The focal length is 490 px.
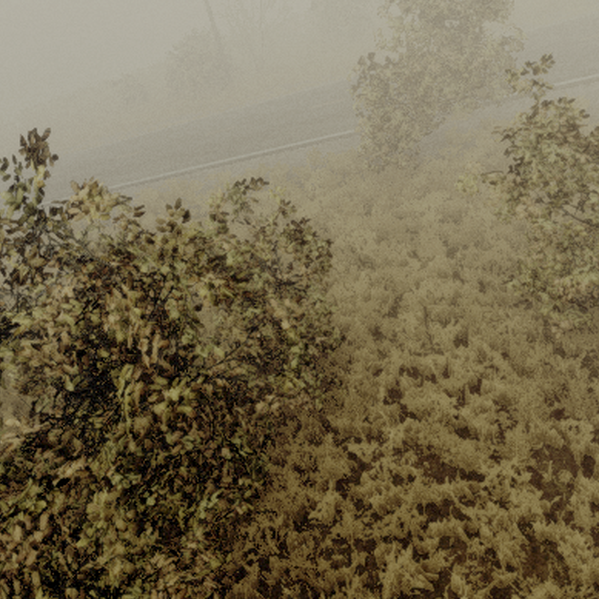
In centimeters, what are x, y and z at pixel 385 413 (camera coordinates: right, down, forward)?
(130, 176, 841)

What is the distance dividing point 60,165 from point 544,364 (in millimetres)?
25001

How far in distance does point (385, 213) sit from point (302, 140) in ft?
23.5

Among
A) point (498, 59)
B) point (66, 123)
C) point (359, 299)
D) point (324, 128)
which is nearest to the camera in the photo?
point (359, 299)

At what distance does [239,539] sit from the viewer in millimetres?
7344

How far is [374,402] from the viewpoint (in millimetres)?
8264

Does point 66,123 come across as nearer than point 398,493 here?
No

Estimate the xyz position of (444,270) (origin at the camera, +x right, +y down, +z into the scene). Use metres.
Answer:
(2.89, -0.67, 10.75)

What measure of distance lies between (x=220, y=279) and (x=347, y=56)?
27.5 meters

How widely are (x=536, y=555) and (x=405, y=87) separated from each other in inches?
471

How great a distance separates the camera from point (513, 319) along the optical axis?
9382 millimetres

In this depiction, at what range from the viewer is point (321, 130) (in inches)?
738

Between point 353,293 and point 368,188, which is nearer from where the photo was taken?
point 353,293

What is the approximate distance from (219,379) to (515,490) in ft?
13.5

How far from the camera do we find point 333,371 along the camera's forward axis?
29.0ft

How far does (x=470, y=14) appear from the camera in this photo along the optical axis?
43.0 ft

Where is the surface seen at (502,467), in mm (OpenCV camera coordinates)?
(2693, 2234, 7567)

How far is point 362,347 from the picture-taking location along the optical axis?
9839 millimetres

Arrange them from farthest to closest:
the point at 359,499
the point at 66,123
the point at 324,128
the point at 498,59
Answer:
the point at 66,123 → the point at 324,128 → the point at 498,59 → the point at 359,499

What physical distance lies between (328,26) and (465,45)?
65.8ft

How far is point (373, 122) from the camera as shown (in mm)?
13145

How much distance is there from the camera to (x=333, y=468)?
25.5ft

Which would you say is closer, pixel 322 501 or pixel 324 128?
pixel 322 501
